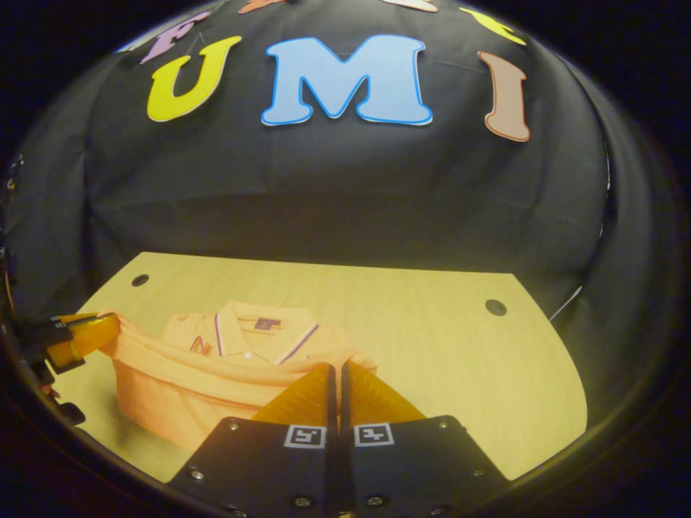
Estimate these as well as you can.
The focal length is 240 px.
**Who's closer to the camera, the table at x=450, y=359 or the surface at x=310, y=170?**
the table at x=450, y=359

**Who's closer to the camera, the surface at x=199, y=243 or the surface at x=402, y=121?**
the surface at x=402, y=121

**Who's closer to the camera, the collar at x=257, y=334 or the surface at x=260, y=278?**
the collar at x=257, y=334

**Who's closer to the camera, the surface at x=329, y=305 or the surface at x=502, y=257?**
the surface at x=329, y=305

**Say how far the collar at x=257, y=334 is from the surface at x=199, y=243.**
37.0 cm

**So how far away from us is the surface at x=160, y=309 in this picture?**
34.0 cm

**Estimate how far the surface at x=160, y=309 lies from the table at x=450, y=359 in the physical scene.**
53.5 cm

